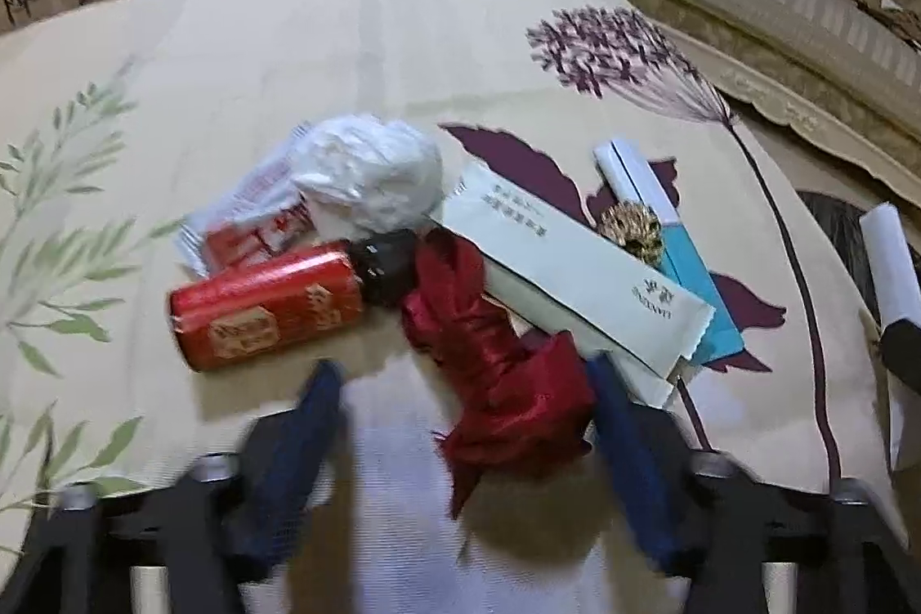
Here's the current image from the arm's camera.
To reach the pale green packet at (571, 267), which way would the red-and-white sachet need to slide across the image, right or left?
right
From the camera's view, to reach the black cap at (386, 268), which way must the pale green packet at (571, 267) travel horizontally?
left
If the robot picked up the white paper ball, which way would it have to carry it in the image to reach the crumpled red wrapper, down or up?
down
